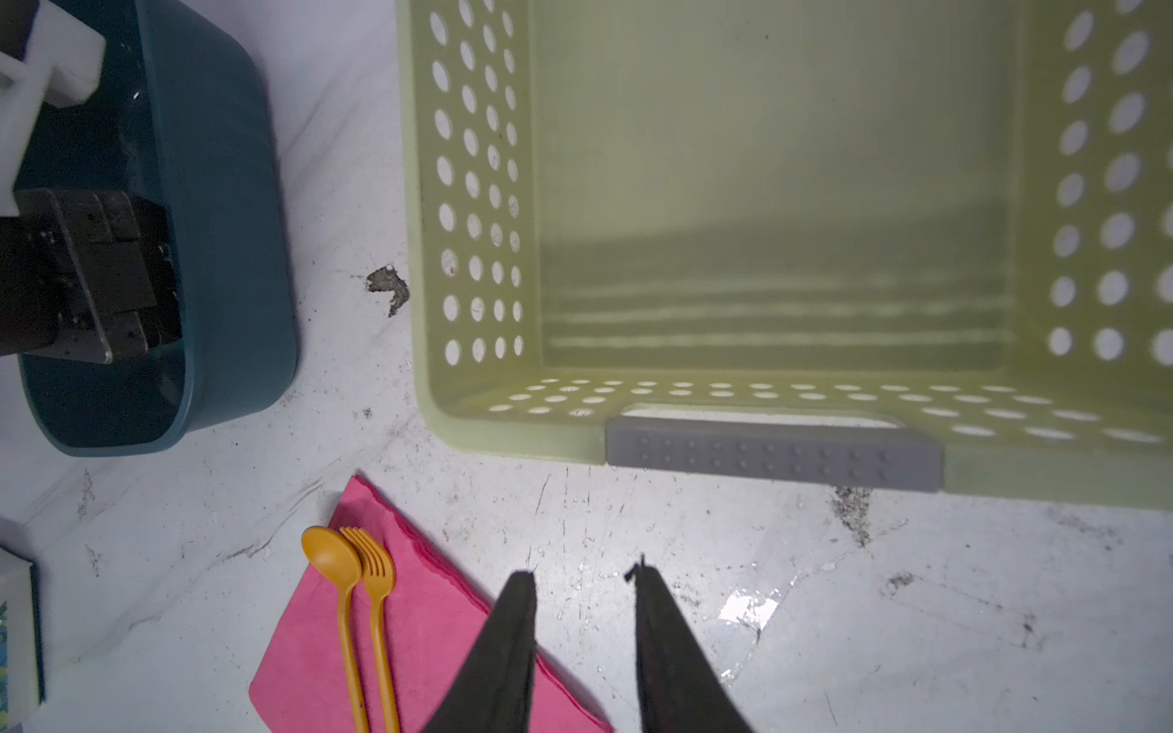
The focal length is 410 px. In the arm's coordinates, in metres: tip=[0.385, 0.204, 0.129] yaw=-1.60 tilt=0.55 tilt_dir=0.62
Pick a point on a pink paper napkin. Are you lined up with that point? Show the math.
Pink paper napkin: pixel (434, 612)
Spot straight below the gripper: (654, 458)
Error right in the picture ≈ -0.127 m
Error up in the picture ≈ -0.096 m
Picture right, in the arm's axes = (cos(yaw), sin(yaw)) = (cos(-1.60), sin(-1.60)) = (-0.029, -1.000)
Picture up, in the arm's axes = (-sin(yaw), cos(yaw)) = (1.000, -0.029)
Move = error right · picture right + error up · picture up = -0.127 · (-0.029, -1.000) + (-0.096) · (1.000, -0.029) = (-0.092, 0.130) m
Goal = tip + move = (0.385, 0.204) + (-0.092, 0.130) = (0.293, 0.334) m
Length of the move = √((-0.092)² + 0.130²) = 0.159 m
Lined up (within 0.02 m)? 0.159 ≥ 0.02, so no
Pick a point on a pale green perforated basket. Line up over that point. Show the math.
Pale green perforated basket: pixel (788, 207)
Spot straight below the gripper: (654, 458)
Error right in the picture ≈ 0.056 m
Error up in the picture ≈ 0.105 m
Picture right, in the arm's axes = (cos(yaw), sin(yaw)) = (cos(-1.60), sin(-1.60)) = (-0.029, -1.000)
Picture up, in the arm's axes = (-sin(yaw), cos(yaw)) = (1.000, -0.029)
Move = error right · picture right + error up · picture up = 0.056 · (-0.029, -1.000) + 0.105 · (1.000, -0.029) = (0.103, -0.059) m
Goal = tip + move = (0.385, 0.204) + (0.103, -0.059) = (0.488, 0.145) m
Length of the move = √(0.103² + (-0.059)²) = 0.119 m
Already lined up (within 0.02 m)? 0.119 ≥ 0.02, so no
